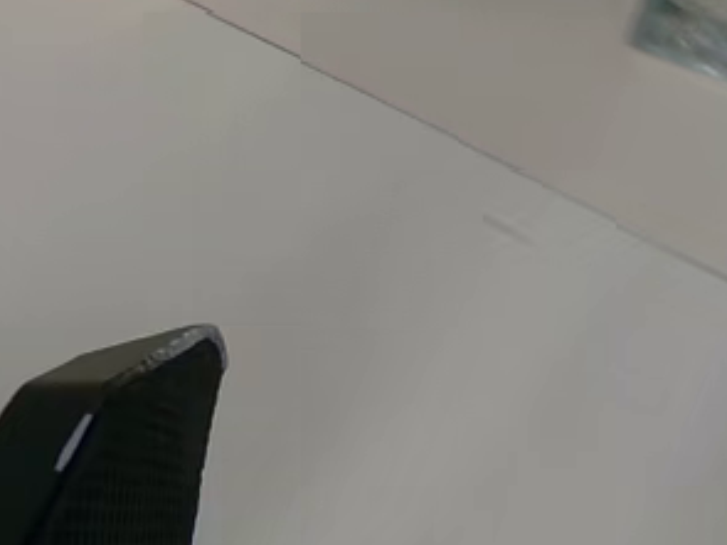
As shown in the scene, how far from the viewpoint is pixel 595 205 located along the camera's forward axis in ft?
0.95

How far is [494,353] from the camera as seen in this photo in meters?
0.26

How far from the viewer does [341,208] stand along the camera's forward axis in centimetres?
28.6

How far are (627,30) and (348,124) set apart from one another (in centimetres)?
11.1

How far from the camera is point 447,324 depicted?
261 millimetres

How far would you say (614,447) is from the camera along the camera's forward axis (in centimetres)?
23.8

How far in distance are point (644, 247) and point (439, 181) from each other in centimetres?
6.5

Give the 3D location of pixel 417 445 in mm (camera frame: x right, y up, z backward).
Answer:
(14, -43, -238)

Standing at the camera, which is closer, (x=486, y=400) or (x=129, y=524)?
(x=129, y=524)

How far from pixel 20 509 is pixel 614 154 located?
0.27m

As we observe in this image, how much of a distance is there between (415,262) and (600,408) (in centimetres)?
6.6

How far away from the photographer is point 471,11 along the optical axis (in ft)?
1.12

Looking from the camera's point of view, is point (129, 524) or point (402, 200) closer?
point (129, 524)

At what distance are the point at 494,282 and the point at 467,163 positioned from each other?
4.6cm

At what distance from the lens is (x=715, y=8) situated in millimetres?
312

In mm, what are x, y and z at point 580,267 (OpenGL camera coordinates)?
(63, 1, -275)

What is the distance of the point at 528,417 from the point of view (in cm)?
24.4

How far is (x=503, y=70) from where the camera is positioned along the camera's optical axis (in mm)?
324

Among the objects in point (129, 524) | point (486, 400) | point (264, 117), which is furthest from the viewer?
point (264, 117)

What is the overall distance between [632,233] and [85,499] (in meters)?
0.24

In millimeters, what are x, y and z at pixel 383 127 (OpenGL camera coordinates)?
(6, 46, -306)

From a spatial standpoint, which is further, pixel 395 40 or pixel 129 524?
pixel 395 40

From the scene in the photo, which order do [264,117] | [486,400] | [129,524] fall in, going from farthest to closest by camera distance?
[264,117]
[486,400]
[129,524]
